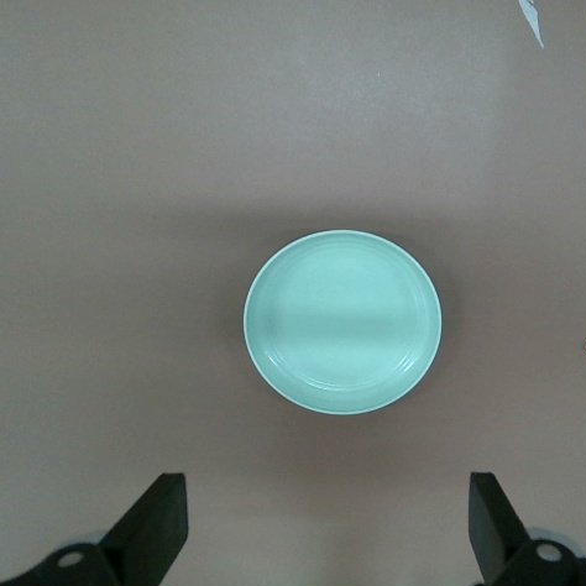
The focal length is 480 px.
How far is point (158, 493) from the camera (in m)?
0.133
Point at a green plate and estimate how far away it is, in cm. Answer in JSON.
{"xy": [344, 309], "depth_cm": 50.2}
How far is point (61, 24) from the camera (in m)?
0.419
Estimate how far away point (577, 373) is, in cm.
53.3
